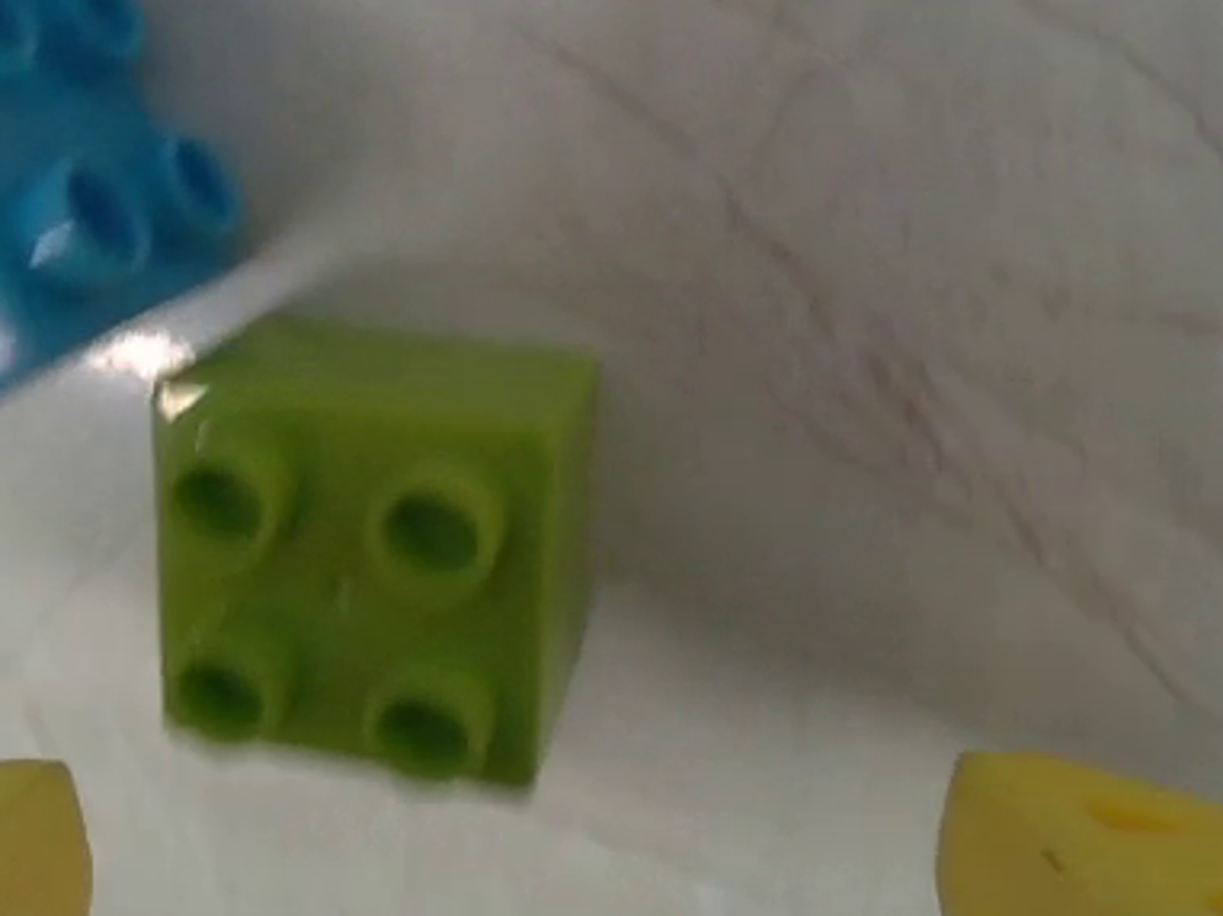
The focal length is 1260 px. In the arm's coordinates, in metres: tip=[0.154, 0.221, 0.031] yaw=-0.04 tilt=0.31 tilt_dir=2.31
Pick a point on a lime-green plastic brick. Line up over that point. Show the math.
Lime-green plastic brick: pixel (369, 488)
Going straight down, the gripper lands at: (518, 791)
Offset right in the image ≈ -0.011 m
Offset up in the image ≈ 0.024 m
Image right, in the arm's axes = (cos(yaw), sin(yaw)) = (cos(-0.04), sin(-0.04)) = (0.999, -0.040)
Image up, in the arm's axes = (-sin(yaw), cos(yaw)) = (0.040, 0.999)
Move = offset right × image right + offset up × image up = -0.011 × (0.999, -0.040) + 0.024 × (0.040, 0.999) = (-0.010, 0.024) m
Target = tip + move = (0.154, 0.221) + (-0.010, 0.024) = (0.144, 0.245) m
Distance to move = √((-0.010)² + 0.024²) = 0.026 m
Lined up to begin with (within 0.02 m)? 0.026 ≥ 0.02, so no
